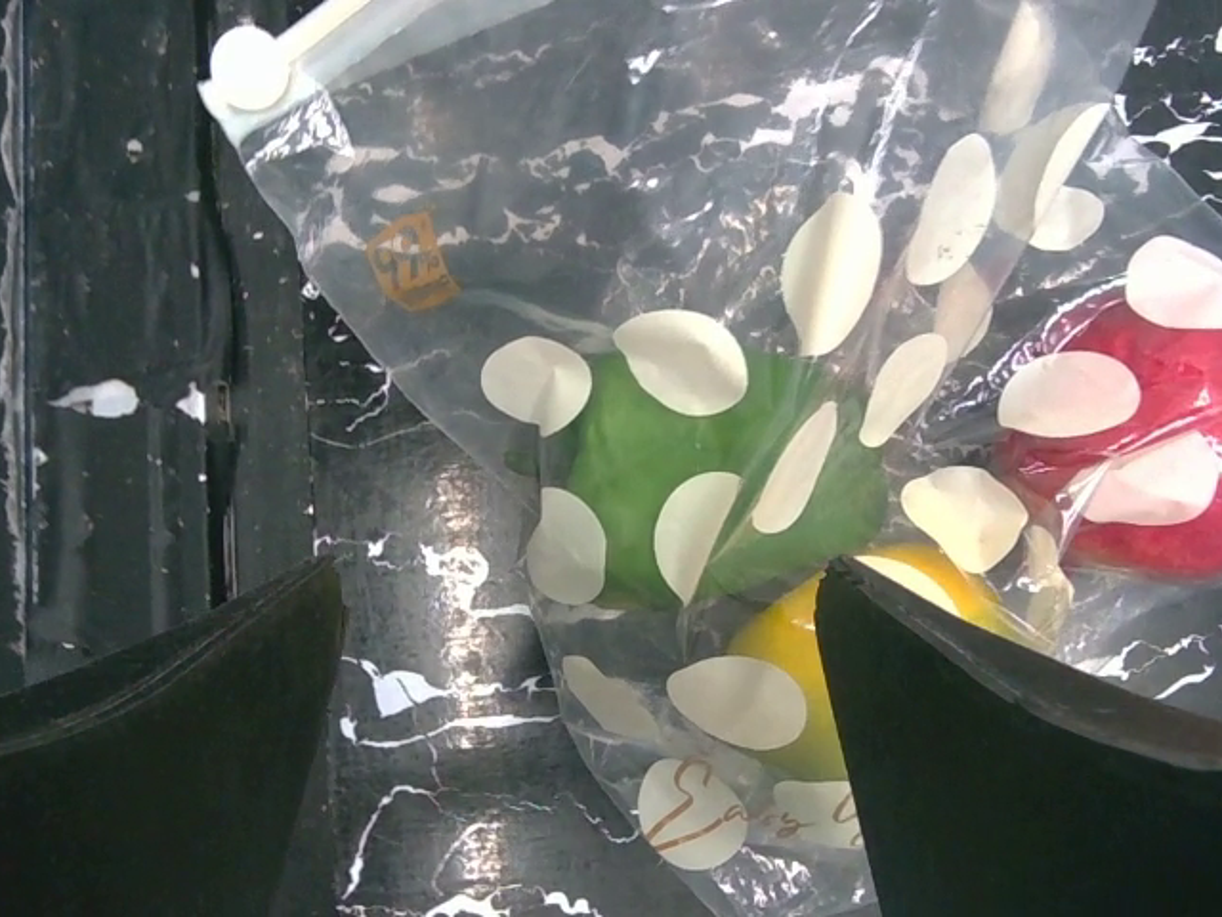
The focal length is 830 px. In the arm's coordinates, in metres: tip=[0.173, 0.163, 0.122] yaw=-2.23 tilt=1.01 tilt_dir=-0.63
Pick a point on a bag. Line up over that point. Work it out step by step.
Bag: pixel (667, 218)
Spot straight below the gripper: (587, 575)
Gap right in the picture ≈ 0.018 m
Gap up in the picture ≈ 0.068 m
Picture right, in the arm's axes = (cos(yaw), sin(yaw)) = (cos(-2.23), sin(-2.23)) = (-0.612, -0.790)
Picture up, in the arm's axes = (-sin(yaw), cos(yaw)) = (0.790, -0.612)
Move = gap right × picture right + gap up × picture up = 0.018 × (-0.612, -0.790) + 0.068 × (0.790, -0.612) = (0.043, -0.056) m
Goal = tip + move = (0.173, 0.163) + (0.043, -0.056) = (0.216, 0.107) m
Distance to move = √(0.043² + (-0.056)²) = 0.071 m
Already lined up (within 0.02 m)? 0.071 ≥ 0.02, so no
